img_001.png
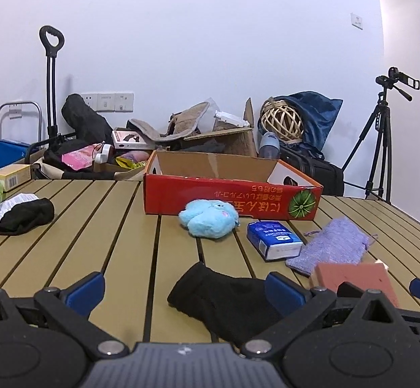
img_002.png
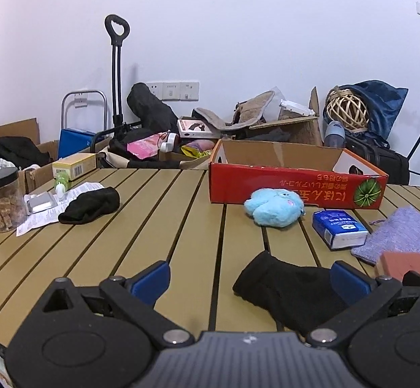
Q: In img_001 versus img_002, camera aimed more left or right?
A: right
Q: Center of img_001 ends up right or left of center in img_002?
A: right
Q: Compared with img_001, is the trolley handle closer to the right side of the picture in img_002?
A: yes
